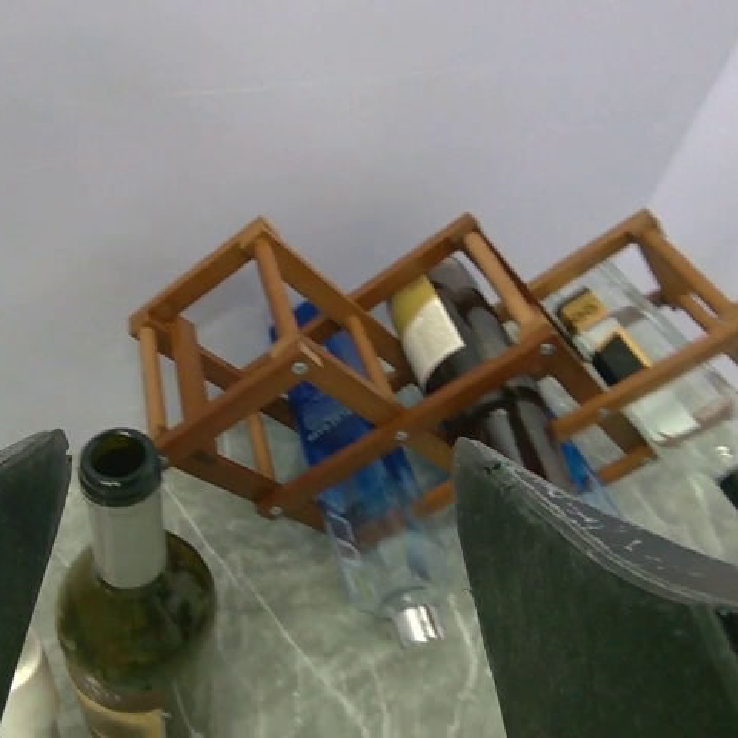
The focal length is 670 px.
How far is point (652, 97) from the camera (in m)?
0.64
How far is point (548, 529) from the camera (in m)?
0.10
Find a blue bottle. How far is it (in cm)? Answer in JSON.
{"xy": [394, 560], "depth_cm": 44.6}
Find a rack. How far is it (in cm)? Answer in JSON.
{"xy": [299, 360], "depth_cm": 36.1}
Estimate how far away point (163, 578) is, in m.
0.28
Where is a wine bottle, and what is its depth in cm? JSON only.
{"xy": [452, 334], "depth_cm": 47.0}
